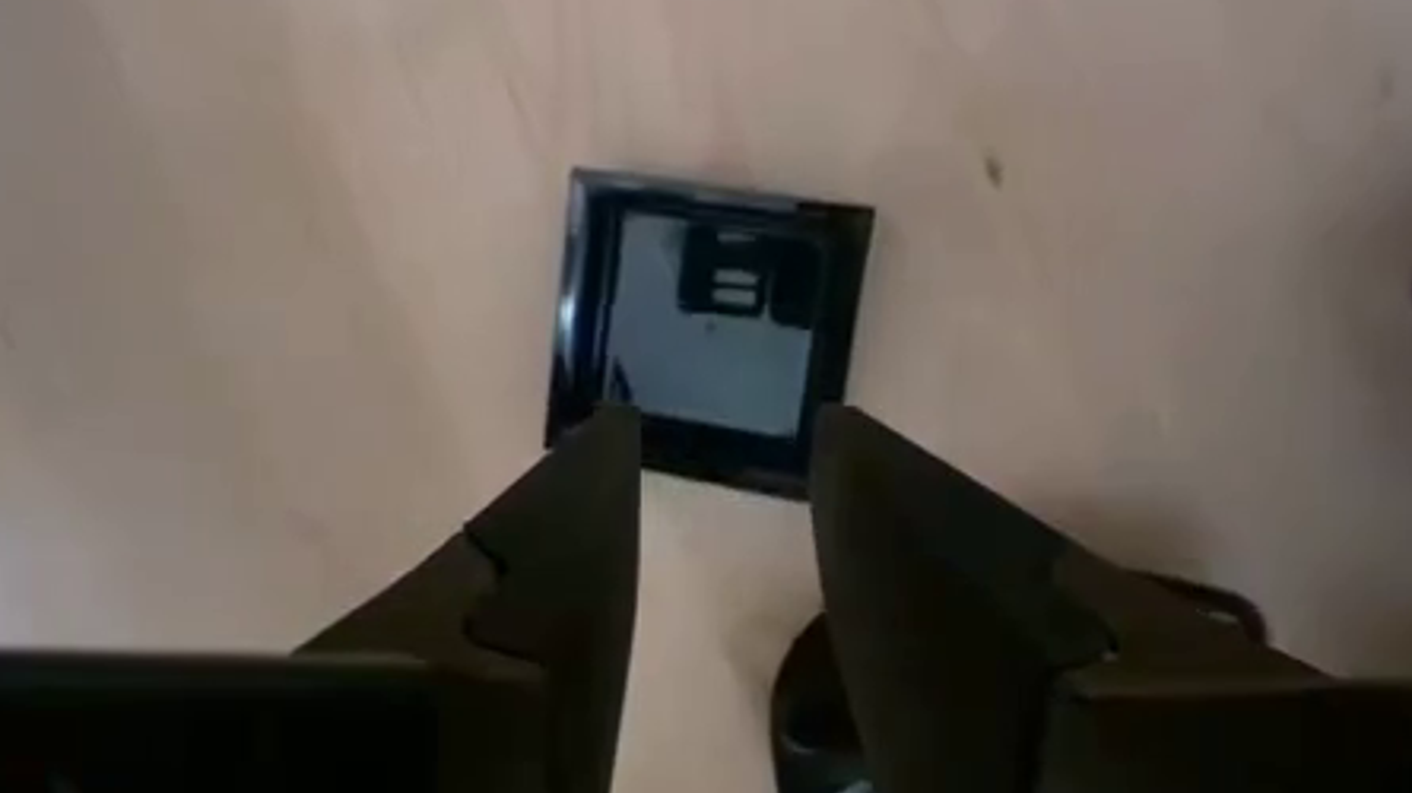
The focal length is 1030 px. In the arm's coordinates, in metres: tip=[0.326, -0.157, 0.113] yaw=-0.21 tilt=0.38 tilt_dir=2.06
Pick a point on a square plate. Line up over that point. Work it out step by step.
Square plate: at (721, 318)
Going straight down, the gripper lands at: (782, 338)
Error right in the image ≈ -0.012 m
Error up in the image ≈ 0.004 m
Image right, in the arm's axes = (cos(yaw), sin(yaw)) = (cos(-0.21), sin(-0.21)) = (0.978, -0.208)
Image up, in the arm's axes = (-sin(yaw), cos(yaw)) = (0.208, 0.978)
Move = error right · image right + error up · image up = -0.012 · (0.978, -0.208) + 0.004 · (0.208, 0.978) = (-0.011, 0.006) m
Goal = tip + move = (0.326, -0.157) + (-0.011, 0.006) = (0.315, -0.151) m
Distance to move = √((-0.011)² + 0.006²) = 0.013 m
Lined up already (within 0.02 m)? 0.013 < 0.02, so yes
